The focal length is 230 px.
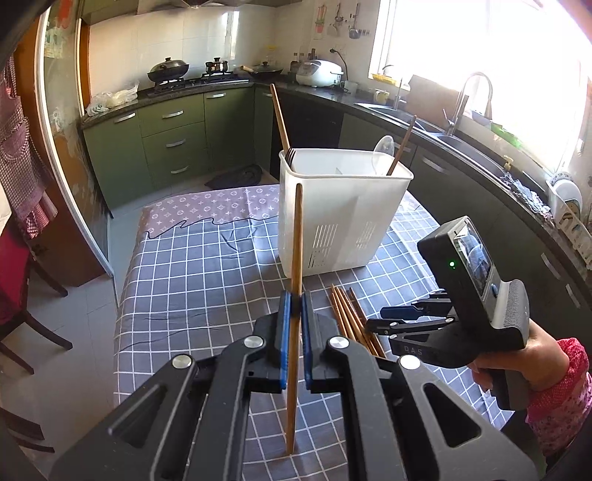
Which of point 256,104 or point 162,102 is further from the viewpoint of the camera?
point 256,104

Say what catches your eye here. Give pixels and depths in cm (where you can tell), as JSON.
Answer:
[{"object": "sink counter", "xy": [481, 155]}, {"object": "white slotted utensil caddy", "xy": [340, 207], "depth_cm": 22.6}, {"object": "table", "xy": [178, 281], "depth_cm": 28.3}]

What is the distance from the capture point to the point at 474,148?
81.0cm

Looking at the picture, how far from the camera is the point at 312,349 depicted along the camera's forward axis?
7.8 centimetres

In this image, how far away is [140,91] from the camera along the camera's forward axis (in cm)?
121.3

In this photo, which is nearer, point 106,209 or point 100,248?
point 100,248

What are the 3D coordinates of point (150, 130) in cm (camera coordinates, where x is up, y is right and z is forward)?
(74.6, -95.4, 115.3)

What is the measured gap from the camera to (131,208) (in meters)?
1.419

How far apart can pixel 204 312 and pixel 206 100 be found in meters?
1.553

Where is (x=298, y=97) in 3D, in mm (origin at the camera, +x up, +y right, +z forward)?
(839, 28, 1126)

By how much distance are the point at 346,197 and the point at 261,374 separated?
18.5 centimetres

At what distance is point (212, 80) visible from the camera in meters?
1.332

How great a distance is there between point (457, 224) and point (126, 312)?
383 millimetres

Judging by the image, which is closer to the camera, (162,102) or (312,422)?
(312,422)

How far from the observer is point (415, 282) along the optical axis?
12.46 inches

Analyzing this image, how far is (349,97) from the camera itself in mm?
1119

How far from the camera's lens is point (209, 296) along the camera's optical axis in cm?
27.2

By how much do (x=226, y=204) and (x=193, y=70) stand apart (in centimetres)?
186.6
